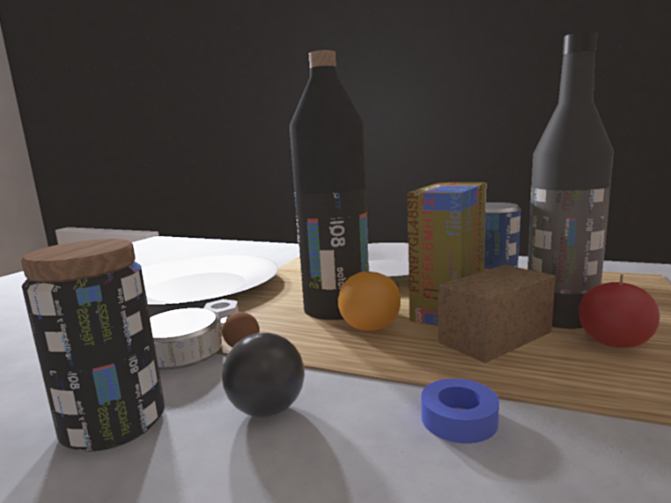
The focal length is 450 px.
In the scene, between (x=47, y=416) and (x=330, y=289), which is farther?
(x=330, y=289)

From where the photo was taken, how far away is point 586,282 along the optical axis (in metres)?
0.476

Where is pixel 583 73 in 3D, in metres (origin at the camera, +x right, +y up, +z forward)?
(0.246, 0.177, 0.449)

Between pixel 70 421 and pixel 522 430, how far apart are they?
1.080ft

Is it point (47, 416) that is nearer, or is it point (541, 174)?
point (47, 416)

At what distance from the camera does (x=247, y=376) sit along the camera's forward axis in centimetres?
33.4

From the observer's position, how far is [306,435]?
1.108ft

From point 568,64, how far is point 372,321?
0.328 meters

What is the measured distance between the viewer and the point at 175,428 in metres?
0.355

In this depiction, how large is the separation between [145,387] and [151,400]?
1.3 centimetres

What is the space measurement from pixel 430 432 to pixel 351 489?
81 mm

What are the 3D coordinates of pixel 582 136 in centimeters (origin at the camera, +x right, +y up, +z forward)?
(24.5, 11.4, 44.8)

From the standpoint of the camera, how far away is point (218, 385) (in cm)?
41.7

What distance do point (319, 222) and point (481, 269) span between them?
21.4cm

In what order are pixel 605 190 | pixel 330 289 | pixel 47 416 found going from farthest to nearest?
pixel 330 289 → pixel 605 190 → pixel 47 416

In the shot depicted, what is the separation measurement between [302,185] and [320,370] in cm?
21.3

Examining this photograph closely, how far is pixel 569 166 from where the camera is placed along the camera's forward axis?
45.2 centimetres

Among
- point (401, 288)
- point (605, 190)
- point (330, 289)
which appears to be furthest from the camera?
point (401, 288)

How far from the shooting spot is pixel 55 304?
30.0 centimetres

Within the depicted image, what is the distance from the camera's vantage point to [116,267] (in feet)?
1.045

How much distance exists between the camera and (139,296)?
1.106ft

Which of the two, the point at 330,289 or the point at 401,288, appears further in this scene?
the point at 401,288

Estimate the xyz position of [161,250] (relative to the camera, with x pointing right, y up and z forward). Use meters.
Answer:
(-0.393, 0.002, 1.014)
